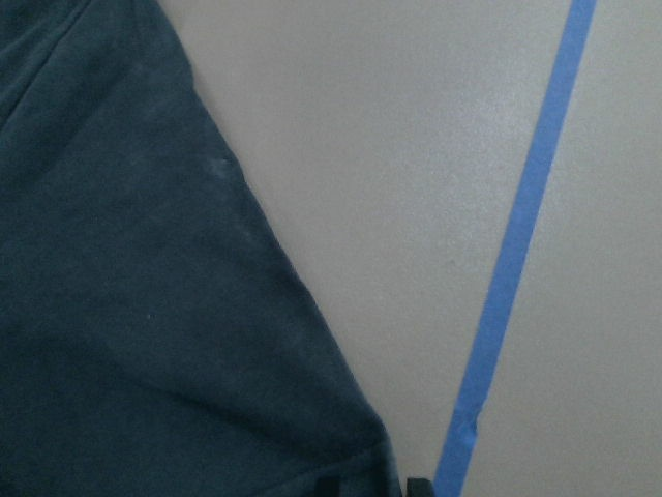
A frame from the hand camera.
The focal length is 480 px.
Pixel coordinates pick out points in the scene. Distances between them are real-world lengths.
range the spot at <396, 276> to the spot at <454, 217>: 1.3 inches
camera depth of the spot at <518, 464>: 6.6 inches
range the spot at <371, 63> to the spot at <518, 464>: 6.6 inches
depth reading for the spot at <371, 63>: 8.1 inches
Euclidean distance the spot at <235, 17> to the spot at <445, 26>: 3.7 inches
